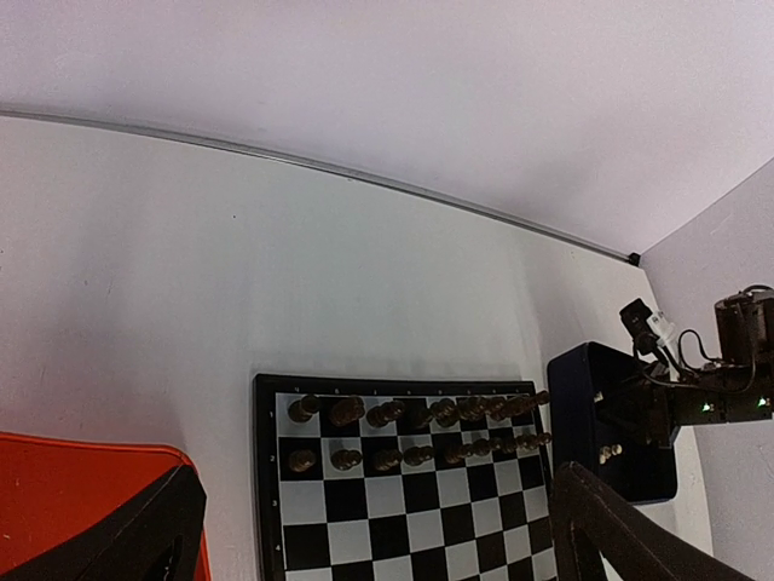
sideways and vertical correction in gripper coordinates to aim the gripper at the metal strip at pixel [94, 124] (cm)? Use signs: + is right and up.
[-29.7, 9.4]
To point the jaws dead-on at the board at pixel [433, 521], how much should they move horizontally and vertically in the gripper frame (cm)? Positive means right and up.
[4.5, -20.3]
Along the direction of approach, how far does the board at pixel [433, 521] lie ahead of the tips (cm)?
11.8
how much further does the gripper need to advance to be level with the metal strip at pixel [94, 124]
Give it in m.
0.320
